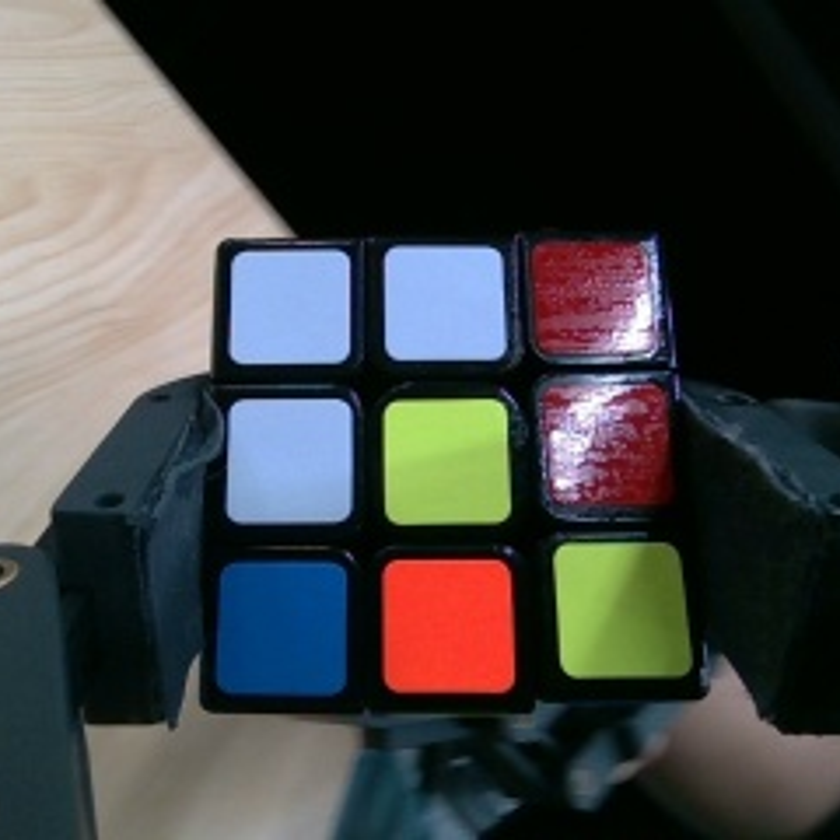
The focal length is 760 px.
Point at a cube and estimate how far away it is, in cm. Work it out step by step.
Position in the image: (453, 463)
Endpoints: (444, 238), (455, 710)
Apparent span = sqrt((455 - 444)^2 + (710 - 238)^2) = 472 px
True span: about 6.0 cm
Distance from the camera = focal length * true span / apparent span = 760 * 6.0 / 472 = 9.7 cm
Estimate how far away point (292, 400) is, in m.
0.097
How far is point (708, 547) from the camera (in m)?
0.087
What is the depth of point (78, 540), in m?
0.069
